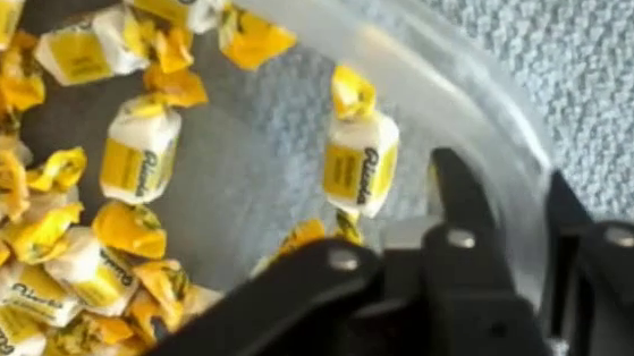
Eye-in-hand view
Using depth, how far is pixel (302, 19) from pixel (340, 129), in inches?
1.3
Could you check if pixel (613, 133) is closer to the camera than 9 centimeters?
no
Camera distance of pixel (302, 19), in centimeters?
16.8
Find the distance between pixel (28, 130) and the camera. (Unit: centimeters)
21.4
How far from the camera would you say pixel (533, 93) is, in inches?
8.0
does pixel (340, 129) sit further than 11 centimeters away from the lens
yes
